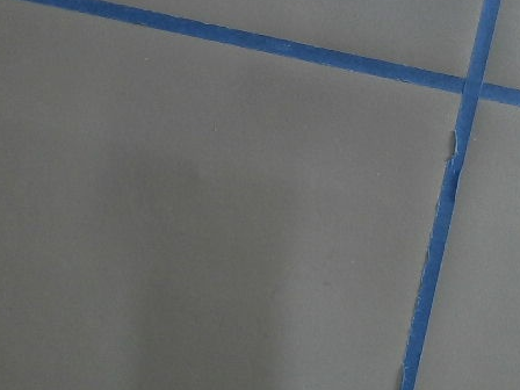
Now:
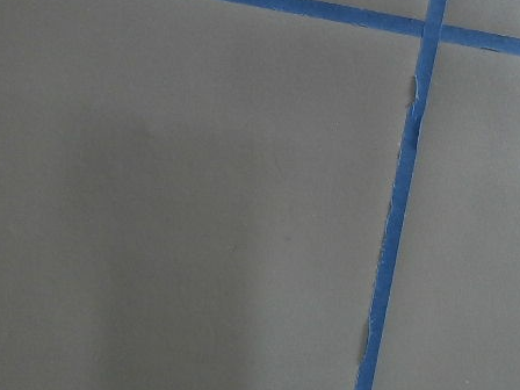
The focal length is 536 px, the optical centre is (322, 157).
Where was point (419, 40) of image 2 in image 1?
[460, 96]
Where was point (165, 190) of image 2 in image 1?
[211, 233]
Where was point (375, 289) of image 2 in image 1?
[410, 336]
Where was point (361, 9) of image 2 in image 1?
[405, 66]
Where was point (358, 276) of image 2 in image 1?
[393, 323]
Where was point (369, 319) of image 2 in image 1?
[403, 365]
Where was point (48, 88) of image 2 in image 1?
[105, 132]
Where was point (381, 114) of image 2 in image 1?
[421, 166]
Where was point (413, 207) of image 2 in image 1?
[450, 257]
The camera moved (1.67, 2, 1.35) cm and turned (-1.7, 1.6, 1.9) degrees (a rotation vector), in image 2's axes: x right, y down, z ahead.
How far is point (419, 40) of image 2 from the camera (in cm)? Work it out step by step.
In image 1: (460, 96)
Lens distortion: small
With the camera's turn undone = (460, 96) rotated by (1.7, -1.6, -1.9) degrees = (442, 76)
Shift in y = 76 - 40 = 36 px
Pixels from centre = 76 - 157 = -81 px
Depth = (focal length × move down - pixels from centre × move ahead) / shift = (536 × 2 - (-81) × 1.35) / 36 = (1072 - (-109.35)) / 36 = 1181.35 / 36 = 32.8 cm
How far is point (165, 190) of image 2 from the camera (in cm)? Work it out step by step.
In image 1: (211, 233)
Lens distortion: small
With the camera's turn undone = (211, 233) rotated by (1.7, -1.6, -1.9) degrees = (198, 221)
Shift in x = 198 - 165 = 33 px
Pixels from centre = 198 - 322 = -124 px
Depth = (focal length × move right - pixels from centre × move ahead) / shift = (536 × 1.67 - (-124) × 1.35) / 33 = (895.12 - (-167.4)) / 33 = 1062.52 / 33 = 32.2 cm
